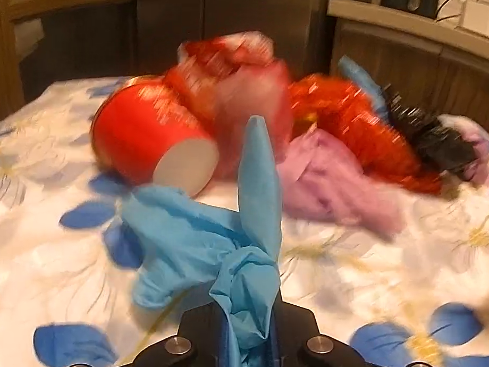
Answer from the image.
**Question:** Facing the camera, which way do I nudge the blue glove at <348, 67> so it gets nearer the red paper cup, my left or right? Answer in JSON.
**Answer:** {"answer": "right"}

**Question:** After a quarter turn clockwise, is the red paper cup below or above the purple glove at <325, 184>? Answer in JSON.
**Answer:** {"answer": "above"}

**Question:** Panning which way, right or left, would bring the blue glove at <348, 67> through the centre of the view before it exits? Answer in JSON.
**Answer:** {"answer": "right"}

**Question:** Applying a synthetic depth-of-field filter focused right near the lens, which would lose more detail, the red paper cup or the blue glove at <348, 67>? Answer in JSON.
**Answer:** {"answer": "the blue glove"}

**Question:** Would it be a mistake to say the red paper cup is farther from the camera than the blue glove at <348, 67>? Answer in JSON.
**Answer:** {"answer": "yes"}

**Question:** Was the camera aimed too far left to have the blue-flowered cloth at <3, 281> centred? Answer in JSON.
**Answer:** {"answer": "no"}

